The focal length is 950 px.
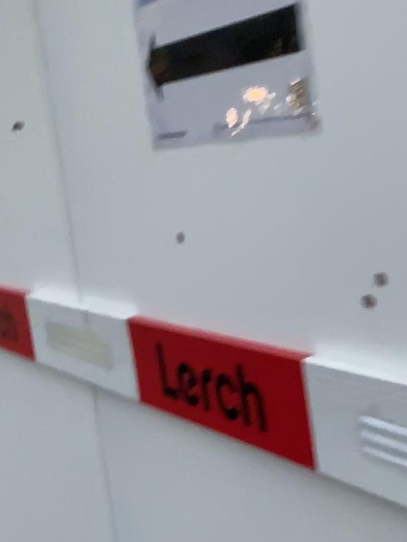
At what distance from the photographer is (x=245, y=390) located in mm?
1318

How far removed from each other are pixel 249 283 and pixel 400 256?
32 cm

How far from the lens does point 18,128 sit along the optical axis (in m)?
1.94

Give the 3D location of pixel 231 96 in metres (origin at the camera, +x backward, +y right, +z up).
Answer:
(-1.23, 0.04, 0.23)

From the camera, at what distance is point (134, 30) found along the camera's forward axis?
1.41m

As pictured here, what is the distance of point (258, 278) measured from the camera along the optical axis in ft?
4.09

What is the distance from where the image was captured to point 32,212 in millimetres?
1963

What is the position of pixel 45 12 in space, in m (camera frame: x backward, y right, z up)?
(-1.72, -0.29, 0.47)

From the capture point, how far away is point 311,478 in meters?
1.21

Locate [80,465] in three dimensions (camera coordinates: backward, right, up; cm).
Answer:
(-205, -26, -41)

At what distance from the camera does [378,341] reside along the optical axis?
3.46 ft

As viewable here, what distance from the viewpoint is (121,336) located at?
1665 millimetres

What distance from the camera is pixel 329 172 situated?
1066mm
